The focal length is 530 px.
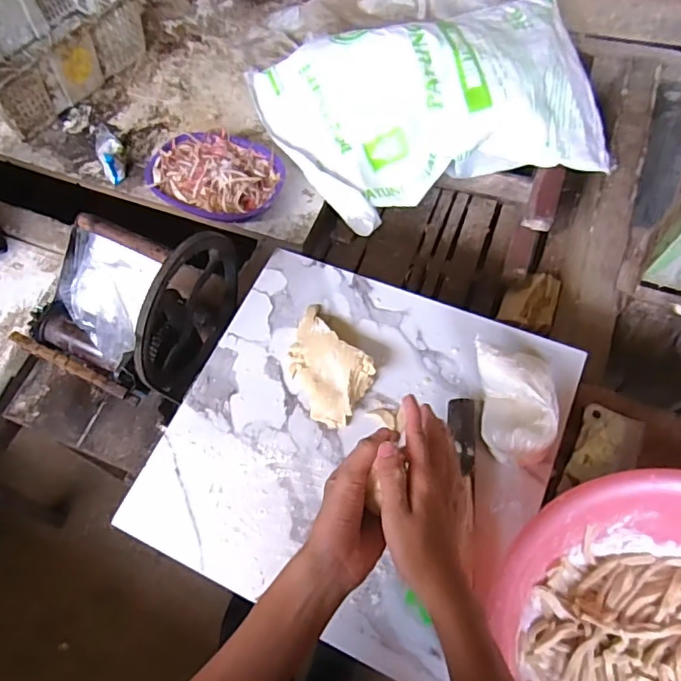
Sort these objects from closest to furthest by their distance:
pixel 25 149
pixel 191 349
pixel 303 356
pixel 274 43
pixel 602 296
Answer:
pixel 303 356 < pixel 191 349 < pixel 602 296 < pixel 25 149 < pixel 274 43

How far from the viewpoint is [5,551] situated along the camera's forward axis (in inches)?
52.34

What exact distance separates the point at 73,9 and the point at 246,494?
1.578 meters

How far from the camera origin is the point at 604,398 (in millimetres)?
771

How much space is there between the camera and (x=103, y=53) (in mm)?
1342

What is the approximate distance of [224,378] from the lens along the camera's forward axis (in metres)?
0.766

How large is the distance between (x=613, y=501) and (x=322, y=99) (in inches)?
37.76

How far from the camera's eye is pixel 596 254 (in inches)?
45.87

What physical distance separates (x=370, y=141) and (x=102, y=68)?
754 millimetres

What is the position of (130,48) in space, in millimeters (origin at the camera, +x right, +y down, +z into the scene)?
(-564, -774, 1409)

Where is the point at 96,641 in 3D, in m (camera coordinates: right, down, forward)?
(-0.693, 0.855, 1.385)

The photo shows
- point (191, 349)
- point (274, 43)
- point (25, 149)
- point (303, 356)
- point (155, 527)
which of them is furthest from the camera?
point (274, 43)

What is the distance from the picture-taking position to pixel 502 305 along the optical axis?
128.0 cm

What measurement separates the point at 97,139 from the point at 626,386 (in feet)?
4.350

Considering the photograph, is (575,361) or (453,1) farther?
(453,1)

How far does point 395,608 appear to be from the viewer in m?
0.619

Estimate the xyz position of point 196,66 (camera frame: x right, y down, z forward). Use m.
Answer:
(-0.391, -0.730, 1.428)

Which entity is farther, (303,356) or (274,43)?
(274,43)

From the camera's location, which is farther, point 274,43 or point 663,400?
point 274,43

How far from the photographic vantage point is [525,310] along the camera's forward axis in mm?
1254

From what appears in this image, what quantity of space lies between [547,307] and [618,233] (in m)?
0.201

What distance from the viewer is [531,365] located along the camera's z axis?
71.4 cm

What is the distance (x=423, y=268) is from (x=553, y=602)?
34.33 inches
